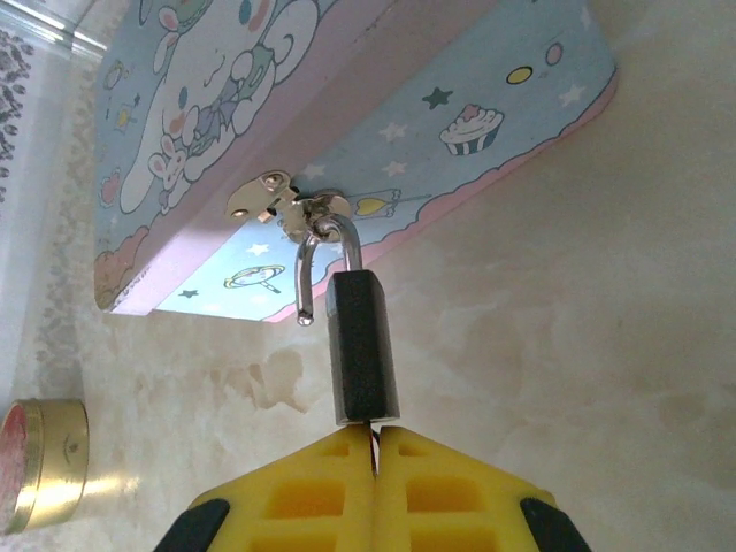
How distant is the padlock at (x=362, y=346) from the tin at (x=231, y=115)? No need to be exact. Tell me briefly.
7 cm or so.
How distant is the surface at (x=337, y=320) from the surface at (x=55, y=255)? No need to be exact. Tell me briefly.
54 cm or so.
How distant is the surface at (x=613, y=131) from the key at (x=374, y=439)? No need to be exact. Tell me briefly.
10 cm or so.
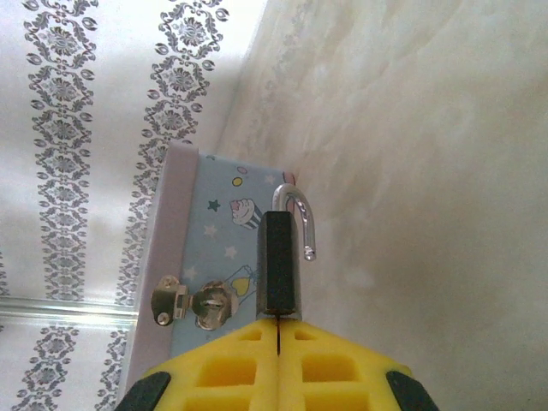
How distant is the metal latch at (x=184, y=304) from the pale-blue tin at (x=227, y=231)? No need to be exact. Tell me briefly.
4 cm or so.
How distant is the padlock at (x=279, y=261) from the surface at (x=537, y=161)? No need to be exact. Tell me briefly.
7 cm or so.
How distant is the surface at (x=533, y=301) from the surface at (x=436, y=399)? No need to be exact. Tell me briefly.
4 cm or so.
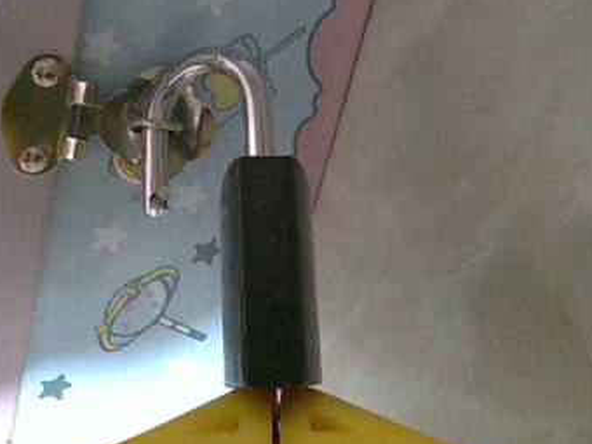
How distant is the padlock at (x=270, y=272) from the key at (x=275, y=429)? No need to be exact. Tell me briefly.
2 cm or so.
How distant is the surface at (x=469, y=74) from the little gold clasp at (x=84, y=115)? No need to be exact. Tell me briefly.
7 cm or so.
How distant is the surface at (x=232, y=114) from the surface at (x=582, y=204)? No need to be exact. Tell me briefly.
7 cm or so.
